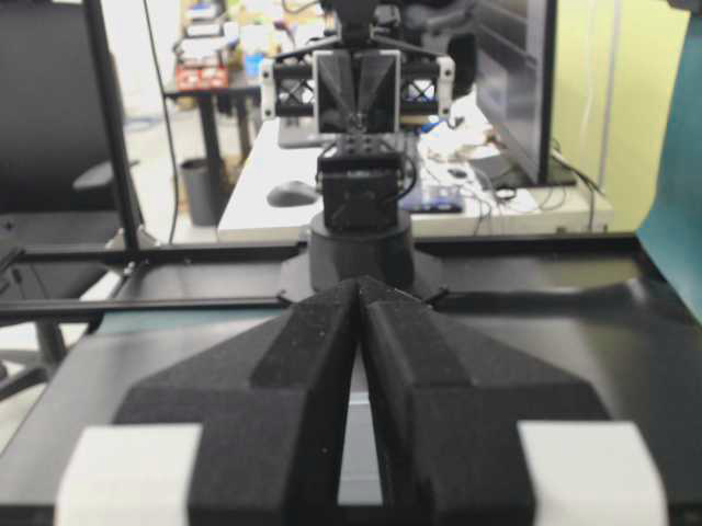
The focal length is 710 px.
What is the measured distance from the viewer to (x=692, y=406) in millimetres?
610

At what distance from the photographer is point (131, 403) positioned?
0.08 metres

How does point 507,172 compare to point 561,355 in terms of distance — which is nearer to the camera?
point 561,355

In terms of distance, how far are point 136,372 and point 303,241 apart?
0.31 meters

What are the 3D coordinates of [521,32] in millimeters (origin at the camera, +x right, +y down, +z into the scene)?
(268, -370, 1093)

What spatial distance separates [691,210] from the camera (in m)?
0.76

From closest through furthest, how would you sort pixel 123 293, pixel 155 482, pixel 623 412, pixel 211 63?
pixel 155 482, pixel 623 412, pixel 123 293, pixel 211 63

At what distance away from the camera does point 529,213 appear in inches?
43.70

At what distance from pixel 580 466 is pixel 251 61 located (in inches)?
85.58

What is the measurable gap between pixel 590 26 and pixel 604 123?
1.064ft

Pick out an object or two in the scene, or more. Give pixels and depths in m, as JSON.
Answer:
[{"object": "cluttered table", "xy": [483, 202], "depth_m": 1.150}]

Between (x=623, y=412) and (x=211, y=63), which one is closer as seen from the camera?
(x=623, y=412)

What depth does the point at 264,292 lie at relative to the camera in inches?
32.97

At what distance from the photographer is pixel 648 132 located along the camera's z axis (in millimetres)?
2084

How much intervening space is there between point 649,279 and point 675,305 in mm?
54

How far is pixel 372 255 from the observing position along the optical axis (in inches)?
28.75

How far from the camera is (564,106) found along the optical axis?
262.1 cm

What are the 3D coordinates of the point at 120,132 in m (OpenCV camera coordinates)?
(-0.286, -0.178, 0.899)
